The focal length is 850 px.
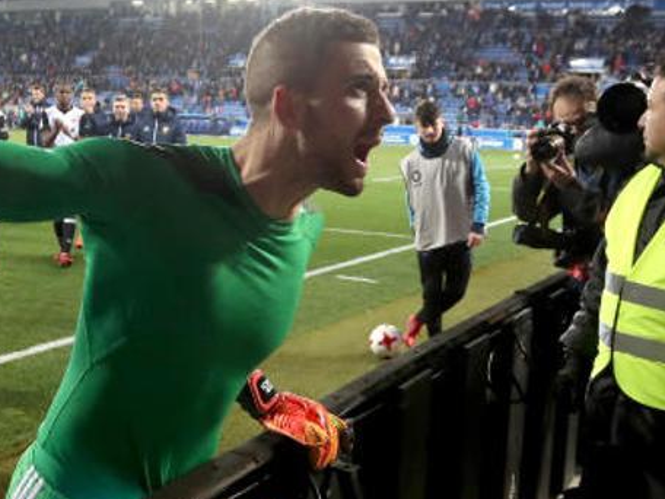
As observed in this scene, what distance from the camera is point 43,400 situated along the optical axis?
5.86m

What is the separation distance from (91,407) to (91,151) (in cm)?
50

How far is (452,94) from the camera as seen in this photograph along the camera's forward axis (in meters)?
40.0

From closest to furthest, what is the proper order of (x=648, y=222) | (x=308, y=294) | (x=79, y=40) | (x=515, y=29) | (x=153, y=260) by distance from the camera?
(x=153, y=260) → (x=648, y=222) → (x=308, y=294) → (x=515, y=29) → (x=79, y=40)

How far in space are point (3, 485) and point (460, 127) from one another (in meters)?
29.6

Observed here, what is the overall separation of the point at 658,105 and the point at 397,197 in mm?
14722

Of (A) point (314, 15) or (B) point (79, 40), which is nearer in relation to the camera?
(A) point (314, 15)

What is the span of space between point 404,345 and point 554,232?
3.41 metres

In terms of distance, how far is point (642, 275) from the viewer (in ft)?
9.27

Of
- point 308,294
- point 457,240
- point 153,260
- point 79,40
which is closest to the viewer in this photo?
point 153,260

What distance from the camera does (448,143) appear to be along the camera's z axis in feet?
23.9

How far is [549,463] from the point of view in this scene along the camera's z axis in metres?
4.32

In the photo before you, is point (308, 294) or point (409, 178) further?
point (308, 294)

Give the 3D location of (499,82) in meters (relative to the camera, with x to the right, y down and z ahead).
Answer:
(7.97, -7.97, 39.81)

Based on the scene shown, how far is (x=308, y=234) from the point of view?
192 centimetres

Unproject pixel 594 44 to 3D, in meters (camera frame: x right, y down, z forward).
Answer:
(13.13, -10.28, 41.55)

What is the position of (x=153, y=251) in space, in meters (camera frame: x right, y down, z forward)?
(-0.33, 0.00, 1.60)

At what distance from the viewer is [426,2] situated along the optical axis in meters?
49.4

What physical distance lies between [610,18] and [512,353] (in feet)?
143

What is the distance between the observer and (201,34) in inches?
2086

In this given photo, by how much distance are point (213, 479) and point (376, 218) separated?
1326cm

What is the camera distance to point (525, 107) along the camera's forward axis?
117 ft

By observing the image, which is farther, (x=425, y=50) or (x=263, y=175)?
(x=425, y=50)
